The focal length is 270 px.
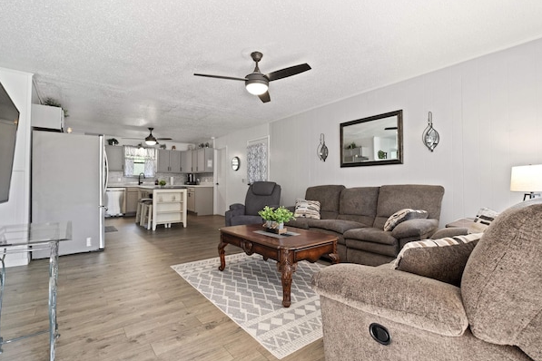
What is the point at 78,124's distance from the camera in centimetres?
686

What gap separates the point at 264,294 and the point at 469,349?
74.2 inches

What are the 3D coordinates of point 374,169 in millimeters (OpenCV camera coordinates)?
(1593, -172, 4069)

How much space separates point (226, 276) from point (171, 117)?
4210mm

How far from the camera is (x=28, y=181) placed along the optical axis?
3.61 m

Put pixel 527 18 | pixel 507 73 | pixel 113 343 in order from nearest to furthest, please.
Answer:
pixel 113 343, pixel 527 18, pixel 507 73

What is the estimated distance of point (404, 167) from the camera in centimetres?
370

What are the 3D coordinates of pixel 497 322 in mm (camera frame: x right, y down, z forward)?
(676, 423, 777)

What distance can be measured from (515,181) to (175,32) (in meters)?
3.42

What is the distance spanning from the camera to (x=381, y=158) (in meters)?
3.95

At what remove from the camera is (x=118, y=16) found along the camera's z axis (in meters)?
2.35

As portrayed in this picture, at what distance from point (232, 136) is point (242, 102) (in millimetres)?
2945

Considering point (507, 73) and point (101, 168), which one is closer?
point (507, 73)

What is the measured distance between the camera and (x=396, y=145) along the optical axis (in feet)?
12.4

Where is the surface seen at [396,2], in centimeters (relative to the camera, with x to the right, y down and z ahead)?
(99, -141, 210)

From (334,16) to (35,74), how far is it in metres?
3.91

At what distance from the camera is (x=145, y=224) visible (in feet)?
21.1

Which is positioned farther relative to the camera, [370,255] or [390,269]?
[370,255]

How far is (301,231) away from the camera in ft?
10.00

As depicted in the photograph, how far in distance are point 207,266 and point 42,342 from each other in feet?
5.61

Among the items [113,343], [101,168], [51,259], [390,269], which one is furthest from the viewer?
[101,168]

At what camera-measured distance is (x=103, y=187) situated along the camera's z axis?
415 centimetres

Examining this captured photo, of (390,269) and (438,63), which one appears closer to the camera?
(390,269)
